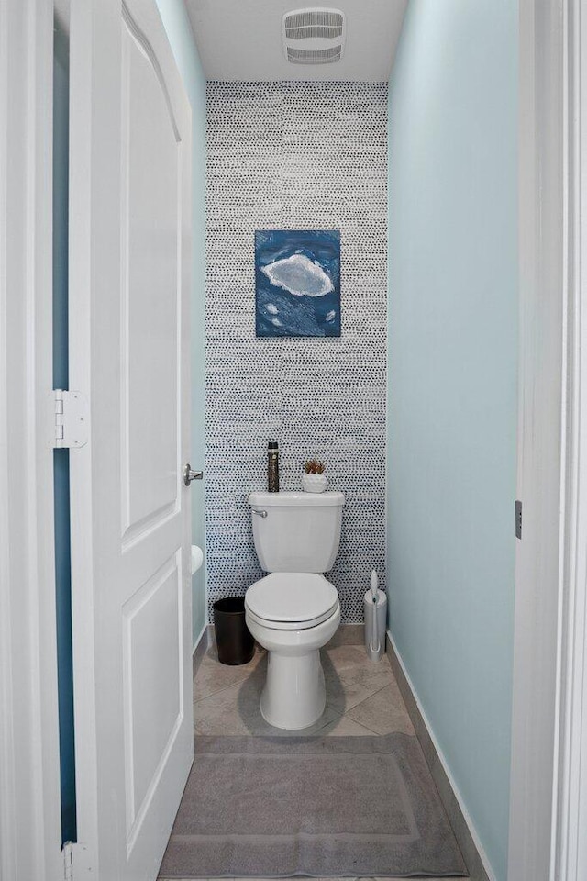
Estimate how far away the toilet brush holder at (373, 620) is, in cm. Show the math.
Opposite edges: (370, 589), (373, 659)
Physical size across the view ≈ 32.0 cm
Size in pixels = √((373 − 370)² + (659 − 589)²) = 70 px
Focal length ≈ 550 px
Distance from the camera = focal length × physical size / size in pixels = 550 × 32.0 / 70 = 251.4 cm
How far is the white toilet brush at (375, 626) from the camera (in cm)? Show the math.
Opposite edges: (375, 569), (374, 655)
Physical size across the view ≈ 39.1 cm
Size in pixels = √((375 − 374)² + (655 − 569)²) = 86 px
Distance from the camera = focal length × physical size / size in pixels = 550 × 39.1 / 86 = 250.1 cm
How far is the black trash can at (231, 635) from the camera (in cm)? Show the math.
Opposite edges: (228, 596), (237, 666)
Physical size across the view ≈ 30.9 cm
Size in pixels = √((237 − 228)² + (666 − 596)²) = 71 px
Distance from the camera = focal length × physical size / size in pixels = 550 × 30.9 / 71 = 239.4 cm
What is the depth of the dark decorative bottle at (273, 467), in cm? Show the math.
Opposite edges: (273, 441), (273, 493)
Physical size across the view ≈ 24.4 cm
Size in pixels = 493 − 441 = 52 px
Distance from the camera = focal length × physical size / size in pixels = 550 × 24.4 / 52 = 258.1 cm
